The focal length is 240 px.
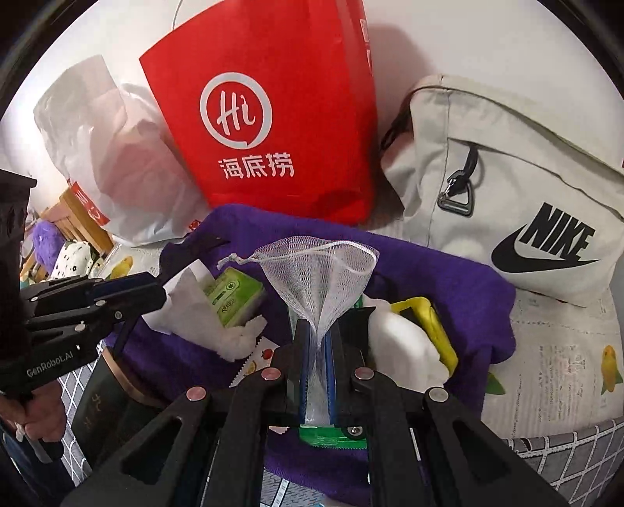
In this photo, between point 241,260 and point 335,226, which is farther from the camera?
point 241,260

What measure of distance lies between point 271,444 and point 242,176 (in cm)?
26.5

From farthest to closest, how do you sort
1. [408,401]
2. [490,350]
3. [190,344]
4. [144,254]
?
[144,254] → [190,344] → [490,350] → [408,401]

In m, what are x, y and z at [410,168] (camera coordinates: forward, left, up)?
(0.208, -0.092, 0.094)

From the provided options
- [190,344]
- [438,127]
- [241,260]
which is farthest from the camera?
[241,260]

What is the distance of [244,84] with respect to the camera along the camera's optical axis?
15.9 centimetres

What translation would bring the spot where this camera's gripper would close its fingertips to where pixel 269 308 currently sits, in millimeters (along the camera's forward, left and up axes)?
(95, 47, -5)

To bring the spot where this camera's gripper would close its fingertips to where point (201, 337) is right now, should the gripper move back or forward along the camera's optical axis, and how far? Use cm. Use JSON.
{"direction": "forward", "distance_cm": 3.2}

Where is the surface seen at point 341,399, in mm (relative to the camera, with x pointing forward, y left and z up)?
(71, -8, -45)

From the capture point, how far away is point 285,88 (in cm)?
15.8

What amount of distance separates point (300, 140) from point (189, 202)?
214 millimetres

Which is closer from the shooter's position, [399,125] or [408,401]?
[408,401]

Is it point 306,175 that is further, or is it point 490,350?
point 306,175

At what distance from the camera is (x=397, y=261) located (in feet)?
0.701

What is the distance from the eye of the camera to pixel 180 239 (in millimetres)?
332

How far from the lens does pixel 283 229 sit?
0.260 meters

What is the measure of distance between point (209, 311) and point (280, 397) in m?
0.117

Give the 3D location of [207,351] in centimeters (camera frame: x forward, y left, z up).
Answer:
(20.1, 10.4, -8.2)

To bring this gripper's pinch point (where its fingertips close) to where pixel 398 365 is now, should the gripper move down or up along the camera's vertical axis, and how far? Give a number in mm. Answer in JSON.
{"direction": "down", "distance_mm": 20}

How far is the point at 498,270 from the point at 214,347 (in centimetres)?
25.8

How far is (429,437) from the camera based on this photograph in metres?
0.052

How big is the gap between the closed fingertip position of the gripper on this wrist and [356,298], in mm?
29

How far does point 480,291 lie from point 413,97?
0.608ft

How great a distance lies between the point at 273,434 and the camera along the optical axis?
0.148 meters

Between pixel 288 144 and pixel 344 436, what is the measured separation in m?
0.242

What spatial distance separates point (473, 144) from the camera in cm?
15.0

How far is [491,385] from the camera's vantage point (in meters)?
0.143
